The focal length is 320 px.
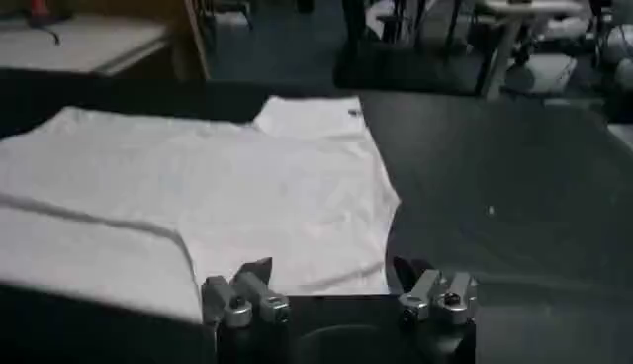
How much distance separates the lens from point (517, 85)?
239.8 centimetres

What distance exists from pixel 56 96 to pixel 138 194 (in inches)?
17.81

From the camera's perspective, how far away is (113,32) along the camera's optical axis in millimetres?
1143

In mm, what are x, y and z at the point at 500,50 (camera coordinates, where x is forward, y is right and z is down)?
(1518, 867, -642)

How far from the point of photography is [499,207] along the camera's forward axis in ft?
1.33

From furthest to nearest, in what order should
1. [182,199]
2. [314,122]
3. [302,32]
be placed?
1. [302,32]
2. [314,122]
3. [182,199]

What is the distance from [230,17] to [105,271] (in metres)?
4.96

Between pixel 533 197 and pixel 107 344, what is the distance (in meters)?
0.50

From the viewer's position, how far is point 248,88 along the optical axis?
70.9 cm

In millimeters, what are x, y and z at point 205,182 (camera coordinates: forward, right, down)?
(448, -158, -5)

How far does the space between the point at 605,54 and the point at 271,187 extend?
1391mm

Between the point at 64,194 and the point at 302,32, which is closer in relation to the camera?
the point at 64,194

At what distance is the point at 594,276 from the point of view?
0.32m

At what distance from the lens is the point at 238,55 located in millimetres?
3360

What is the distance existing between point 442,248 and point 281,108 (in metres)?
0.41

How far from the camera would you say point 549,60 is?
7.382 ft

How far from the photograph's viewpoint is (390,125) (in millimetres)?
574

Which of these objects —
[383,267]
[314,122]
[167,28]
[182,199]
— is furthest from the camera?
[167,28]

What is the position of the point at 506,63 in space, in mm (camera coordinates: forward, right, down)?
(1546, 912, -592)

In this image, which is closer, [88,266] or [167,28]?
[88,266]

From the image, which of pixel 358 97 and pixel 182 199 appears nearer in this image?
pixel 182 199

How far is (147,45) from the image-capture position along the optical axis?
1.08 m

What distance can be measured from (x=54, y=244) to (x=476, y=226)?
0.49 meters
